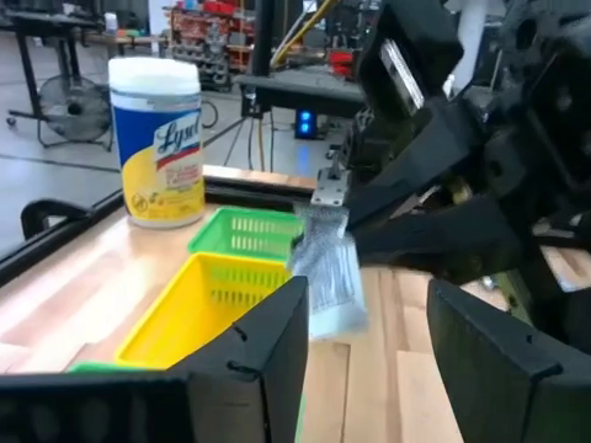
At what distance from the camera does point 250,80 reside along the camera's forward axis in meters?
1.02

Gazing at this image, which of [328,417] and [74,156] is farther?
[74,156]

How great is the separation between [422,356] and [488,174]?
26.0cm

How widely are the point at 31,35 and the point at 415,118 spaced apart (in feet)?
14.84

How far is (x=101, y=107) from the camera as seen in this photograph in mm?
3743

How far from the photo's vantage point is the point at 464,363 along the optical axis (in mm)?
79

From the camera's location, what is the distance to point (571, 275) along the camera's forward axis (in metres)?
0.51

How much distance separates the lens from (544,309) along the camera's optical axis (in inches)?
5.81

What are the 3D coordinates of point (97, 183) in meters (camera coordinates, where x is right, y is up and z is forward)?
(-1.412, 0.270, 3.017)

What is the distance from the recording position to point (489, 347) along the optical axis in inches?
2.70

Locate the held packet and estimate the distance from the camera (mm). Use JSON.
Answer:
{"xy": [330, 268], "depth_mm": 128}

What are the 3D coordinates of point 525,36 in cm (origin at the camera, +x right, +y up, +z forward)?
(13.2, 10.7, 21.6)

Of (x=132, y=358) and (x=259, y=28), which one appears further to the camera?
(x=259, y=28)

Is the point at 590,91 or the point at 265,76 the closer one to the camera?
the point at 590,91

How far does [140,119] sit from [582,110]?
48.3 cm

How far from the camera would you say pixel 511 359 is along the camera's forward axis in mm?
61

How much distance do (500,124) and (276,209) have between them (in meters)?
0.51

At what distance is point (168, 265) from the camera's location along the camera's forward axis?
0.49 metres
